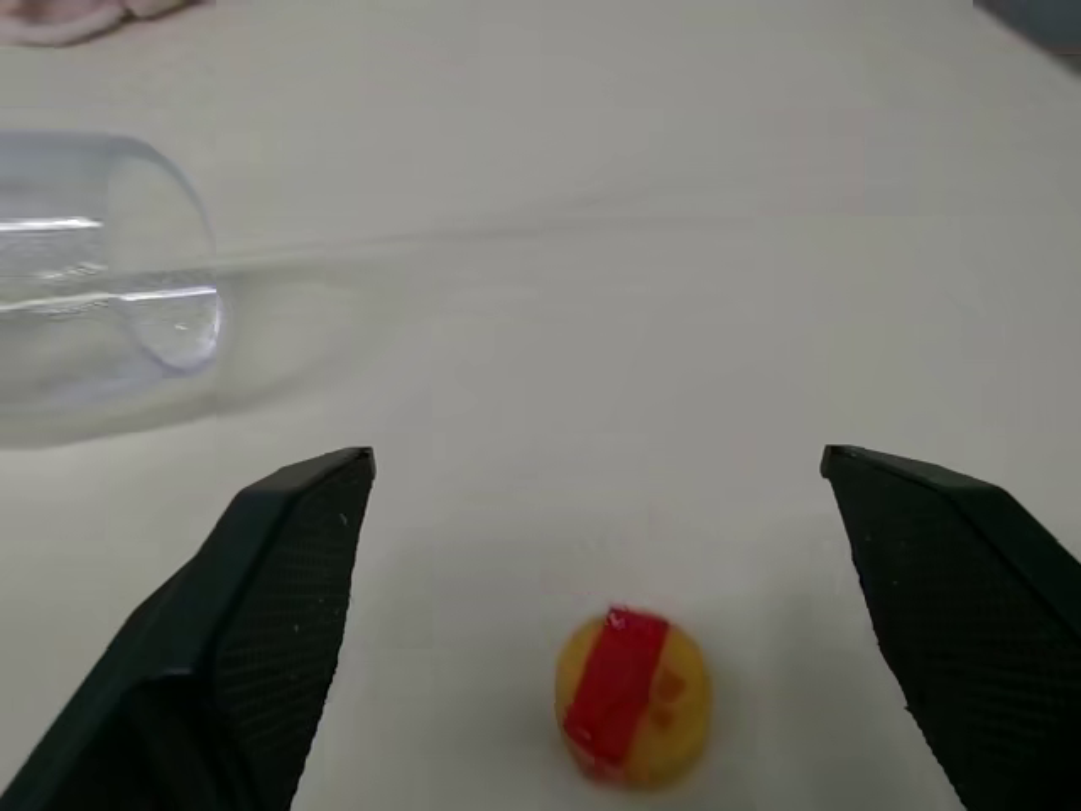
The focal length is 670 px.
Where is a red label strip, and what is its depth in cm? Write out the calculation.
Pixel: (610, 702)
Endpoints: (589, 754), (644, 614)
Span in the image = sqrt((644 - 589)**2 + (754 - 614)**2) = 150 px
True span ~ 2.5 cm
Distance = focal length * true span / span in the image = 670 * 2.5 / 150 = 11.2 cm
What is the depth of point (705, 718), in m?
0.115
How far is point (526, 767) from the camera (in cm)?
11.5
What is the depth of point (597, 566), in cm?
13.5
